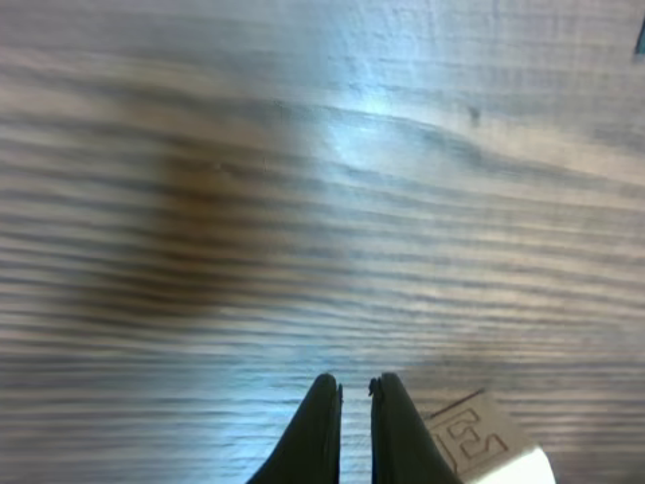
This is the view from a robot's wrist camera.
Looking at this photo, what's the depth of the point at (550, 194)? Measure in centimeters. approx. 12.4 centimetres
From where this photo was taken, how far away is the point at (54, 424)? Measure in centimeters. approx. 11.7 centimetres
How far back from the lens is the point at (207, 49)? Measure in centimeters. approx. 10.5 centimetres
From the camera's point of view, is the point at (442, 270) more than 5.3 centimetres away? yep
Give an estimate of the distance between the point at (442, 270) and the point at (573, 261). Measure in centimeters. approx. 4.3 centimetres
